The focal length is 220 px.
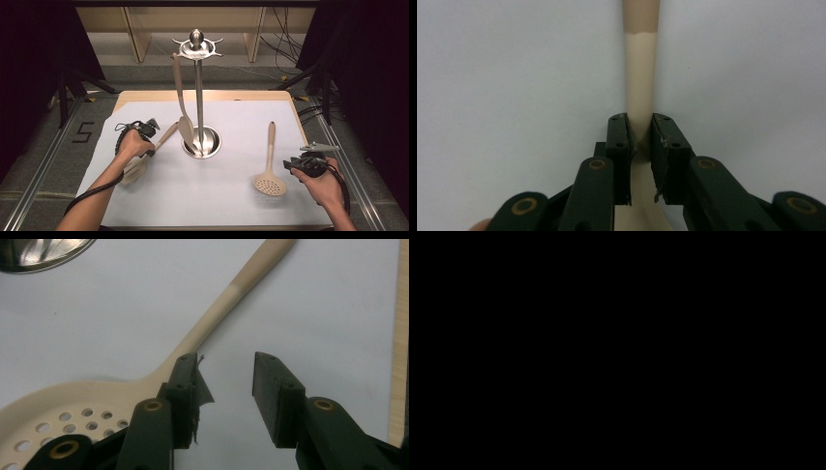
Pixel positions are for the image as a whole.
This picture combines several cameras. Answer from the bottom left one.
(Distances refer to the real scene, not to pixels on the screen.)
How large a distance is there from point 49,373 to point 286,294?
224mm

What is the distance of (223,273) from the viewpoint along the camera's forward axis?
220 millimetres

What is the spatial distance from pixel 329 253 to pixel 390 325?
0.092m

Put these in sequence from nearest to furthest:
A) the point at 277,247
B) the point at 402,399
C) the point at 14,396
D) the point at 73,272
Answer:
the point at 402,399 → the point at 14,396 → the point at 277,247 → the point at 73,272

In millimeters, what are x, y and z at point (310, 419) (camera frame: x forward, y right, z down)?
(65, 32, 20)

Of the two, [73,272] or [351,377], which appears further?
[73,272]

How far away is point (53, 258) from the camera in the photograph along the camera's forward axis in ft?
0.794

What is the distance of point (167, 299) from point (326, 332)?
0.480 feet

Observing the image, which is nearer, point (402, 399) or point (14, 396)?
point (402, 399)

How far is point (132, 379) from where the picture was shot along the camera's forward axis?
0.181 meters

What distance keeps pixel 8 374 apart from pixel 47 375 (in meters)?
0.035

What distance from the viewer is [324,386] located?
0.167m

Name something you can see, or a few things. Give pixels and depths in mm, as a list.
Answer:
- skimmer (215, 314): 188 mm

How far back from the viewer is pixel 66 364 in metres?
0.191

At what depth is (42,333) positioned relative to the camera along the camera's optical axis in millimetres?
205

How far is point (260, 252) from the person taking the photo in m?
0.205

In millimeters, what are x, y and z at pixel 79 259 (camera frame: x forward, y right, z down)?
(242, -138, -105)

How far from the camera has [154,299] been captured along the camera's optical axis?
21.2 centimetres
